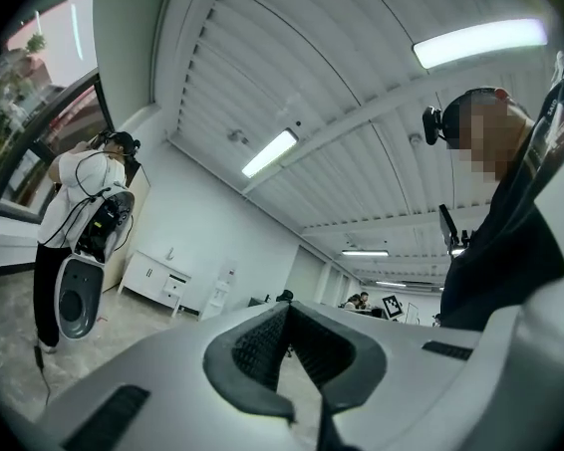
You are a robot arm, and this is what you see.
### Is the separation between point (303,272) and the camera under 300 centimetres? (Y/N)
N

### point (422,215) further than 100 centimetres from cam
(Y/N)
Y

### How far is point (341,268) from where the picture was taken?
about 523 centimetres

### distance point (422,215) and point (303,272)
about 356 centimetres

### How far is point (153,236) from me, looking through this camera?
about 242 centimetres

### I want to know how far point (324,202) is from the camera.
about 299 centimetres

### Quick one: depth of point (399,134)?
about 130 centimetres

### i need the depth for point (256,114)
about 183 centimetres

